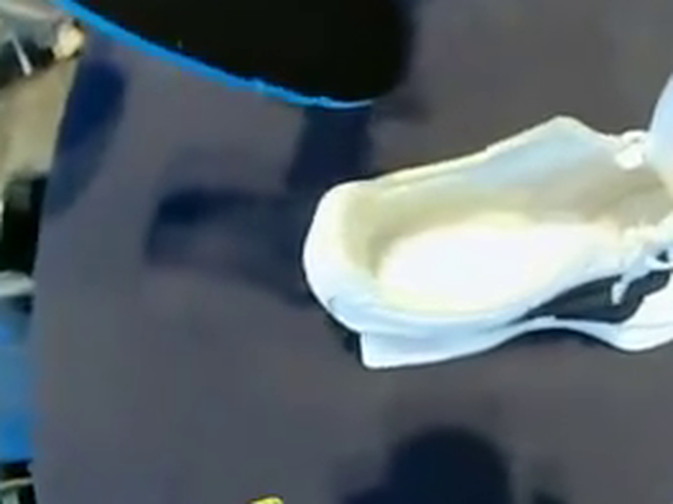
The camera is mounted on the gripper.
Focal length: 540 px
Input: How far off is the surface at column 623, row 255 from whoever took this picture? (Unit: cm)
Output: Approximately 19.7 cm.
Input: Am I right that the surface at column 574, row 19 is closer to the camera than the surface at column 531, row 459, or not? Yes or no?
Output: no
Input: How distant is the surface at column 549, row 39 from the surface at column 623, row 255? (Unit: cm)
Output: approx 22.8 cm
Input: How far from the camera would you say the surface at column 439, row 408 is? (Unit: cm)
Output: Roughly 29.3 cm.
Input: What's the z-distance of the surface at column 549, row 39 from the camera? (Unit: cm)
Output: Looks like 35.4 cm.
